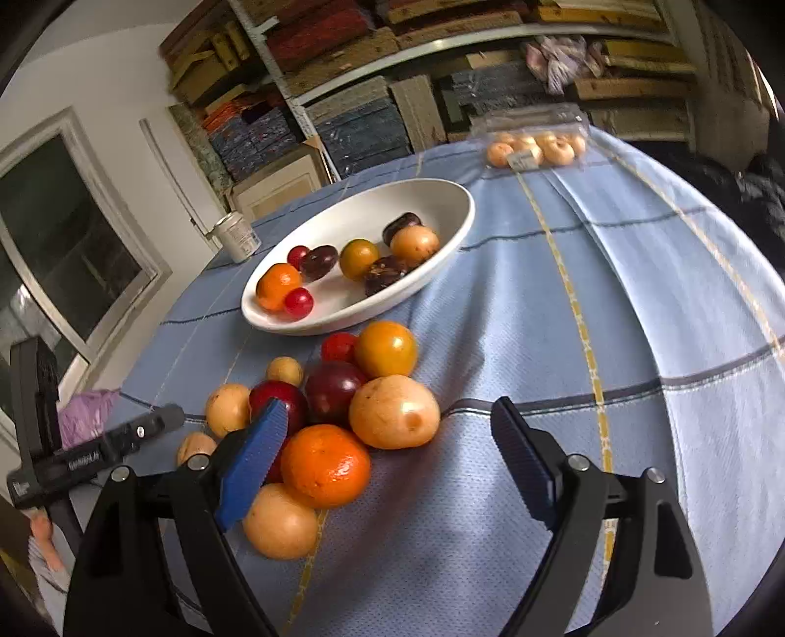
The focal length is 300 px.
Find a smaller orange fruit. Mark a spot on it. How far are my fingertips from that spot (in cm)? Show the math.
Where the fingertips would meet: pixel (390, 405), depth ≈ 12.9 cm
Smaller orange fruit: pixel (385, 348), depth ≈ 17.2 cm
Forward = object depth - fingertip depth = 17.2 - 12.9 = 4.3 cm
Right of the fingertips ≈ -0.2 cm
Down from the fingertips ≈ -2.2 cm
Straight-line distance = sqrt(forward^2 + right^2 + down^2) = sqrt(4.3^2 + (-0.2)^2 + (-2.2)^2) = 4.8 cm
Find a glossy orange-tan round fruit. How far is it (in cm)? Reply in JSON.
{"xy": [325, 465], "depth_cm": 12.6}
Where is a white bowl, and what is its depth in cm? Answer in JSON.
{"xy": [442, 204], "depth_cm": 30.3}
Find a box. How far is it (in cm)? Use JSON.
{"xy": [412, 93], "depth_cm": 102.0}
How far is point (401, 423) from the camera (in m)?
0.132
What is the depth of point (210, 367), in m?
0.296
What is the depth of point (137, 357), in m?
0.954
